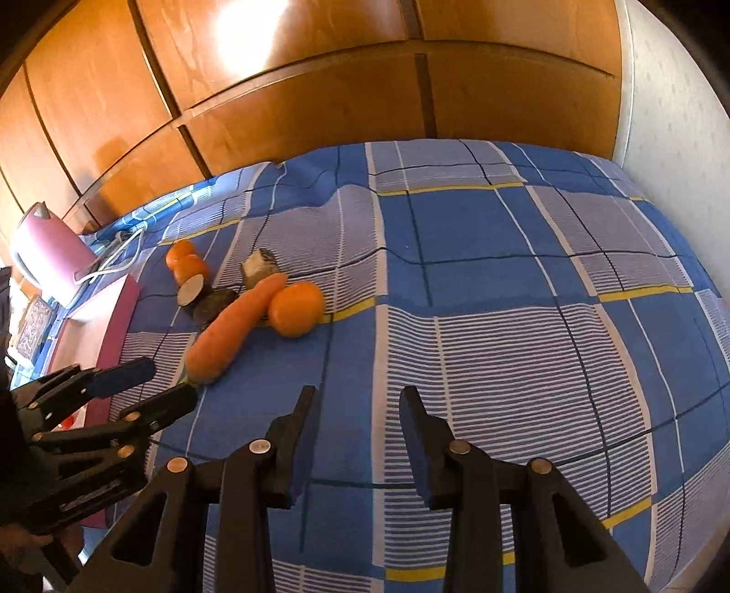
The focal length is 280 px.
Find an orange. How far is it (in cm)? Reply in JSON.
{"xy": [297, 307], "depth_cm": 17.7}
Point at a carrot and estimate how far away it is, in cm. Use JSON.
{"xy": [211, 355], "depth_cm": 17.2}
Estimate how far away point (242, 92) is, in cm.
29.9
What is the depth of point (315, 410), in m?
0.105
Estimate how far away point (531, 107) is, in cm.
28.7
